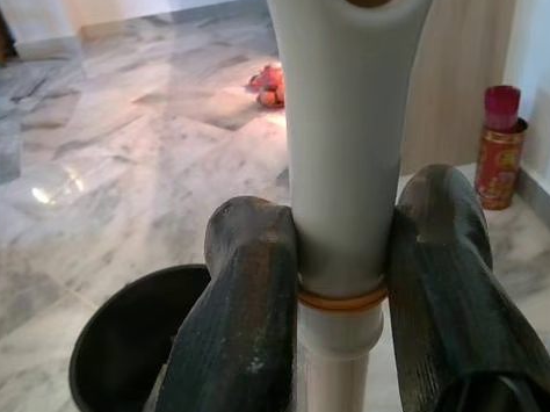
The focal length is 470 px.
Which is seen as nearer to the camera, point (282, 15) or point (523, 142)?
point (282, 15)

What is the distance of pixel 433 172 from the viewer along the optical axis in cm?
11.4

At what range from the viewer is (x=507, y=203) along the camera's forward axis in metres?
1.179

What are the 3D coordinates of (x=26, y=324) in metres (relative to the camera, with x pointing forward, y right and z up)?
(1.127, -0.562, -0.268)

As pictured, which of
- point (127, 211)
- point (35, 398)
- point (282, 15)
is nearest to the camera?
point (282, 15)

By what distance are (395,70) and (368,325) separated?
2.26 inches

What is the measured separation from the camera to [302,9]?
0.204ft

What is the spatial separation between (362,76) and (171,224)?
4.285 feet

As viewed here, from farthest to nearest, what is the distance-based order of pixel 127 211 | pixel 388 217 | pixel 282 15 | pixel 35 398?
pixel 127 211
pixel 35 398
pixel 388 217
pixel 282 15

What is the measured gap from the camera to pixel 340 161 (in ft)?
0.254

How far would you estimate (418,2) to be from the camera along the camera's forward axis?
6.5 cm

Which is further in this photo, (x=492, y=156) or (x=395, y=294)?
(x=492, y=156)

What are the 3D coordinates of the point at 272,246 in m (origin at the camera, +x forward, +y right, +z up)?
(0.080, 0.000, -0.007)

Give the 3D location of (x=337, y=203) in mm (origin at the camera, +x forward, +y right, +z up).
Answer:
(83, 11, 0)

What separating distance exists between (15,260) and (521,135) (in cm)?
132.0

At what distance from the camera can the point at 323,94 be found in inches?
2.75

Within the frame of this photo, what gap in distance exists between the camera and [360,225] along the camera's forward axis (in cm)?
8.5

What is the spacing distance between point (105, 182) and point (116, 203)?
0.457 ft

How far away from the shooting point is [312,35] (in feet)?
0.210

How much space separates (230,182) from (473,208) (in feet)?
4.468

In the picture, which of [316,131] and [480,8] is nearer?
[316,131]

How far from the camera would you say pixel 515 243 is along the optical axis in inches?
43.01
